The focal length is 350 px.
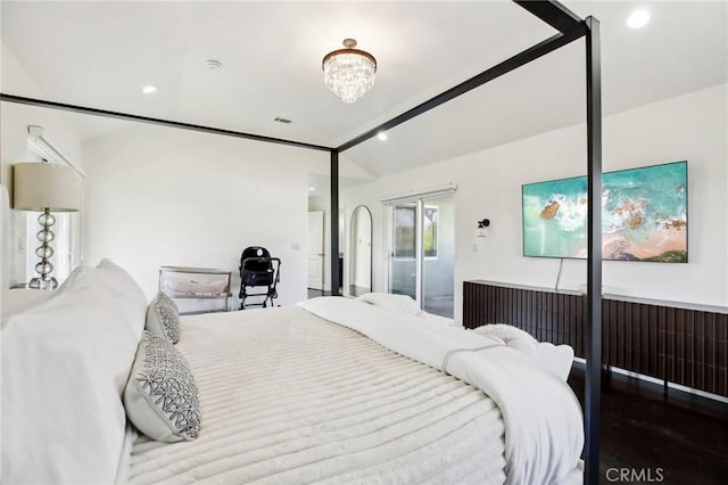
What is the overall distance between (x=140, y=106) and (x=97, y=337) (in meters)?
3.61

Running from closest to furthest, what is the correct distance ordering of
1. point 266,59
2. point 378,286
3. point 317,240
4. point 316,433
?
point 316,433 → point 266,59 → point 378,286 → point 317,240

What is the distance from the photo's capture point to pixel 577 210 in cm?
354

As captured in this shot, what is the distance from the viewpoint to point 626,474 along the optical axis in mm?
1824

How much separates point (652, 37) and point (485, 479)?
3022 millimetres

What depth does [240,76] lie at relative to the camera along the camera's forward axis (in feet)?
10.6

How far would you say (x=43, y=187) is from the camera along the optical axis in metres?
2.47

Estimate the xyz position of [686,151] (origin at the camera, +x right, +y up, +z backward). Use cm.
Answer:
(263, 74, -285)

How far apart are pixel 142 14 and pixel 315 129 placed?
2644 mm

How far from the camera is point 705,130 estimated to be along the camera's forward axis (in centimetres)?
276

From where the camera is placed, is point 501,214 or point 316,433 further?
point 501,214

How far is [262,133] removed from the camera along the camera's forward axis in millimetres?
4961

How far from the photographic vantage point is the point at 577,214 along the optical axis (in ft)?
11.6

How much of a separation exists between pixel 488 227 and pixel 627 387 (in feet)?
7.20

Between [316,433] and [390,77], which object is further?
[390,77]

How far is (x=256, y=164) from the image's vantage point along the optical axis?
5711 mm

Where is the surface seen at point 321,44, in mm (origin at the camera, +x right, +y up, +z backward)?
(-325, 1504, -2670)

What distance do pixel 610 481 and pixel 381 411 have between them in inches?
60.7

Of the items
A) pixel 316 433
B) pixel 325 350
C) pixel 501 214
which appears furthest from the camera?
pixel 501 214

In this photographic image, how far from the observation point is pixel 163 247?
200 inches

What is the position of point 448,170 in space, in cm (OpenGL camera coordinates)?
(124, 106, -512)

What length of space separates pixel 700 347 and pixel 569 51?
7.97 ft

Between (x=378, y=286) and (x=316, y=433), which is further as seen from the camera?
(x=378, y=286)
